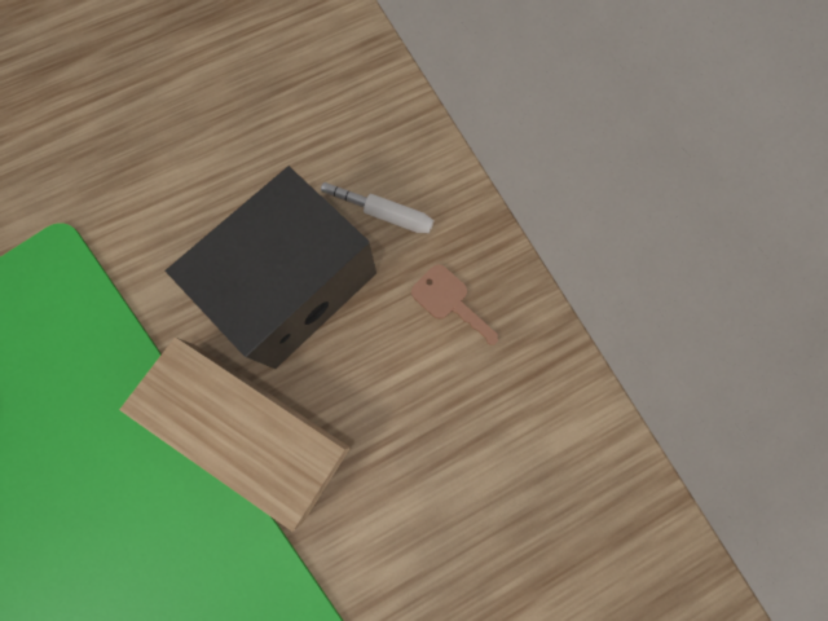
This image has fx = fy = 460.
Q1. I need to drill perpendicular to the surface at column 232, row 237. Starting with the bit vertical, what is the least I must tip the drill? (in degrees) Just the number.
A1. 0

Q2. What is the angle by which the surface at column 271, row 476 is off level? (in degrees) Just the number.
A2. 0

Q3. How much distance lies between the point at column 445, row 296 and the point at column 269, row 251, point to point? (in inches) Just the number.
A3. 4

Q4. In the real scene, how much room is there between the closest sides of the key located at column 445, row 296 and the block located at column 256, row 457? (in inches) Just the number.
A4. 3

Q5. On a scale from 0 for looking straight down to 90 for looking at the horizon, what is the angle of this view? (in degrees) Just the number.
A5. 14

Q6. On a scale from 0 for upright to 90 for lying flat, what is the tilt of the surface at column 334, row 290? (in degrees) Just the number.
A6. 0

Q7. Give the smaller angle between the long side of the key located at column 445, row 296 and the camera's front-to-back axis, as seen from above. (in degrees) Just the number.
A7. 47

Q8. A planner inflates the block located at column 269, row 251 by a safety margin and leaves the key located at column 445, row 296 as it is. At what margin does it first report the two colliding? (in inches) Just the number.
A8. 1

